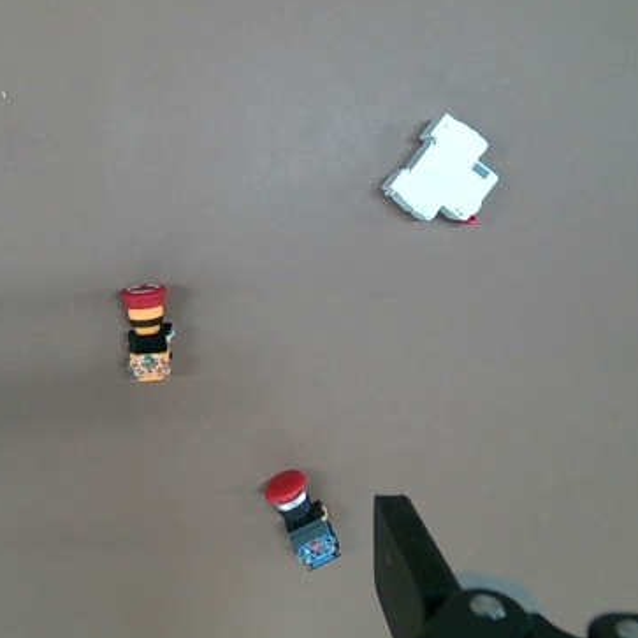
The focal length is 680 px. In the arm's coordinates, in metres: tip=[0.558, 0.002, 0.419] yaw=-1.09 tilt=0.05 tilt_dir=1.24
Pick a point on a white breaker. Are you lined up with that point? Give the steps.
White breaker: at (440, 171)
Spot straight below the gripper: (217, 292)
Error right in the image ≈ 0.180 m
Error up in the image ≈ 0.100 m
Image right, in the arm's axes = (cos(yaw), sin(yaw)) = (cos(-1.09), sin(-1.09)) = (0.462, -0.887)
Image up, in the arm's axes = (-sin(yaw), cos(yaw)) = (0.887, 0.462)
Move = error right × image right + error up × image up = 0.180 × (0.462, -0.887) + 0.100 × (0.887, 0.462) = (0.172, -0.113) m
Target = tip + move = (0.558, 0.002) + (0.172, -0.113) = (0.730, -0.111) m
Length of the move = √(0.172² + (-0.113)²) = 0.206 m
Lined up (within 0.02 m)? 0.206 ≥ 0.02, so no
